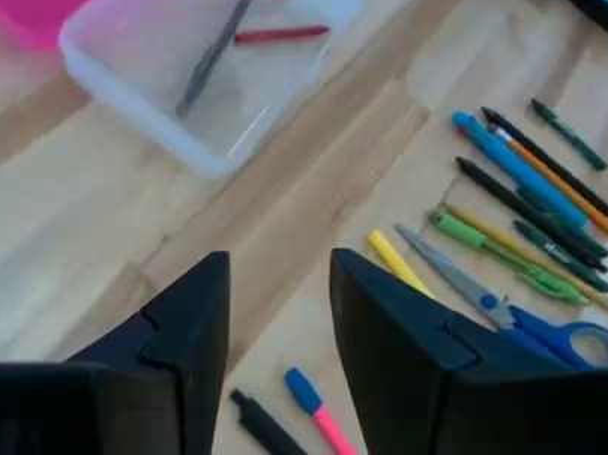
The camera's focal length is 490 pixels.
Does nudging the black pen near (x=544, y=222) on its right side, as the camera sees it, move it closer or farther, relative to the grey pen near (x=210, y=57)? closer
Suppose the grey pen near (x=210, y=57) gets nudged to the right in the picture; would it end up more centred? yes
